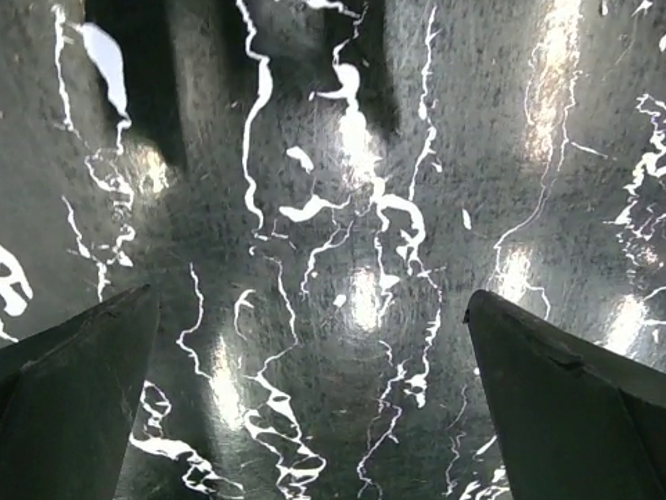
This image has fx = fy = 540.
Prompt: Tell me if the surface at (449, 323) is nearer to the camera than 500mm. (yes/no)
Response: yes

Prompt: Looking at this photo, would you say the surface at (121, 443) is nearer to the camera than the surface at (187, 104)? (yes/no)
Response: yes

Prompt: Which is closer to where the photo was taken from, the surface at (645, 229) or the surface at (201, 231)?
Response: the surface at (201, 231)

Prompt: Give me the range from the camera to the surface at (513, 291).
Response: 230mm

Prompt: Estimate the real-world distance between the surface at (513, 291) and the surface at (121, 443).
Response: 165mm

